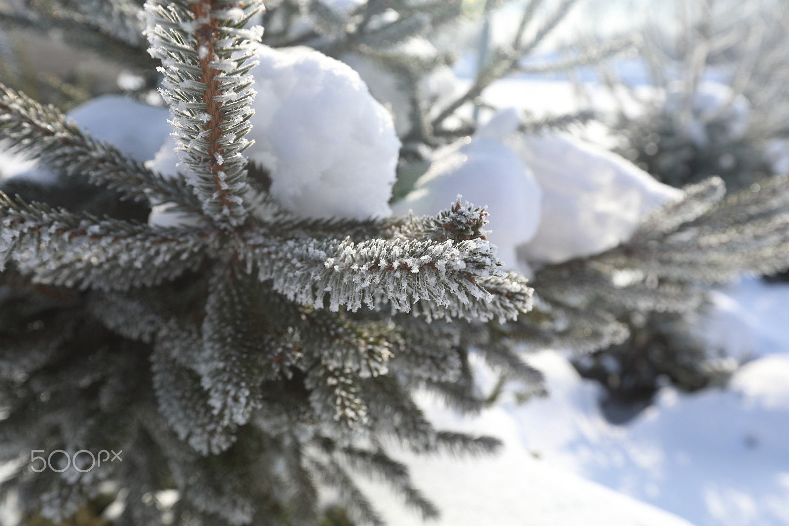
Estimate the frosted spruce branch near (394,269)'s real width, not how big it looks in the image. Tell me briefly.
48 millimetres
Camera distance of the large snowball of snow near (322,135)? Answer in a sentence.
Its depth is about 367 millimetres.
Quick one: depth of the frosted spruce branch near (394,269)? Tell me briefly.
Looks like 260 millimetres.
